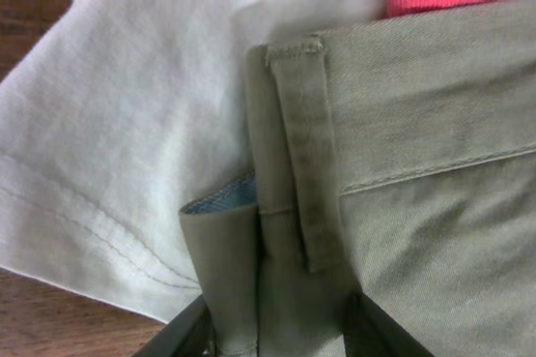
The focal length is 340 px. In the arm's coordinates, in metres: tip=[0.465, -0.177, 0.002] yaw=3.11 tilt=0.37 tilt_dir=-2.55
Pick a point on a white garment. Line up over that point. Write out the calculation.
White garment: pixel (110, 155)
Going straight down, the gripper lands at: (281, 308)
Error right in the image ≈ -0.040 m
Error up in the image ≈ 0.044 m
Image right, in the arm's axes = (cos(yaw), sin(yaw)) = (cos(3.11), sin(3.11)) = (-1.000, 0.032)
Image up, in the arm's axes = (-sin(yaw), cos(yaw)) = (-0.032, -1.000)
Move = error right * image right + error up * image up = -0.040 * (-1.000, 0.032) + 0.044 * (-0.032, -1.000) = (0.039, -0.045) m
Target = tip + move = (0.465, -0.177) + (0.039, -0.045) = (0.504, -0.222) m
Distance to move = sqrt(0.039^2 + (-0.045)^2) = 0.060 m
Lined up to begin with (within 0.02 m)? 0.060 >= 0.02, so no
